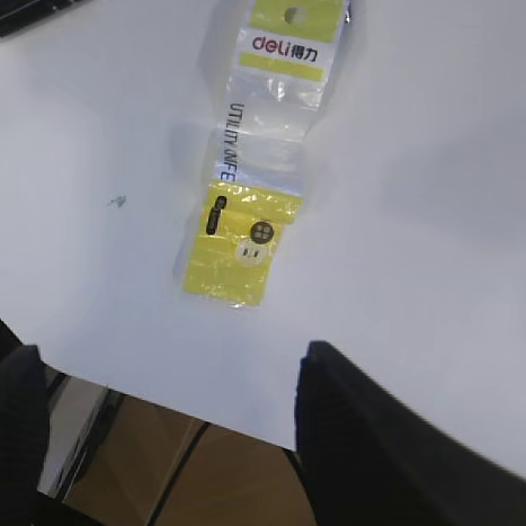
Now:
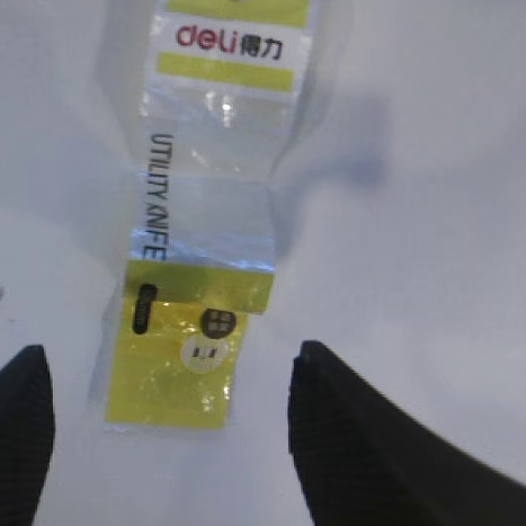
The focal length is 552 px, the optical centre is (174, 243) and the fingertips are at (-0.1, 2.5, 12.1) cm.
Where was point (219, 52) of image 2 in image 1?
[278, 54]
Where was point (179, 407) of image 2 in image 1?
[230, 288]
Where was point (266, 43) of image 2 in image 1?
[307, 51]
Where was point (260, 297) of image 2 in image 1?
[292, 213]
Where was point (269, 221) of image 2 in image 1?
[302, 166]
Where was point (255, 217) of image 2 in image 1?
[292, 163]
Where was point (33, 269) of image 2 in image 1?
[145, 186]
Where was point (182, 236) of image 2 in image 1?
[245, 169]
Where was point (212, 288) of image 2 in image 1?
[261, 204]
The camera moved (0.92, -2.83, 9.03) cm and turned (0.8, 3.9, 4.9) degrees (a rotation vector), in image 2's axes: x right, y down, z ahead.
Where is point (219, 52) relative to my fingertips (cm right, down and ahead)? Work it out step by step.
In image 1: (278, 54)
Lens distortion: small
Corrected for the turn = (278, 54) rotated by (-0.8, -3.9, -4.9) degrees = (223, 58)
Parallax in y = 58 - 52 = 6 px, too small to triangulate
Estimated depth ~ 13.5 cm
Right of the camera = (x - centre x) * depth / focal length = (219 - 174) * 13.5 / 552 = 1.1 cm
Down from the camera = (y - centre y) * depth / focal length = (52 - 243) * 13.5 / 552 = -4.7 cm
Offset = (right, down, depth) - fingertips = (1.1, -4.7, 13.5) - (-0.1, 2.5, 12.1) = (1.2, -7.2, 1.4) cm
Would closing now pinch that exact spot? no
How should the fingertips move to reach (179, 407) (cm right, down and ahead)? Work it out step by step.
In image 1: (230, 288)
Lens distortion: small
Corrected for the turn = (230, 288) rotated by (-0.8, -3.9, -4.9) degrees = (196, 292)
Parallax in y = 292 - 407 = -115 px
Pixels from centre = 292 - 243 = 49 px
Depth = (focal length * move down - pixels from centre * move ahead) / parallax = (552 * (-2.83) - 49 * 9.03) / (-115) = (-1562.16 - 442.47) / (-115) = -2004.63 / (-115) = 17.4 cm
Right of the camera = (x - centre x) * depth / focal length = (179 - 174) * 17.4 / 552 = 0.2 cm
Down from the camera = (y - centre y) * depth / focal length = (407 - 243) * 17.4 / 552 = 5.2 cm
Offset = (right, down, depth) - fingertips = (0.2, 5.2, 17.4) - (-0.1, 2.5, 12.1) = (0.3, 2.7, 5.3) cm
Would closing now pinch that exact spot? no
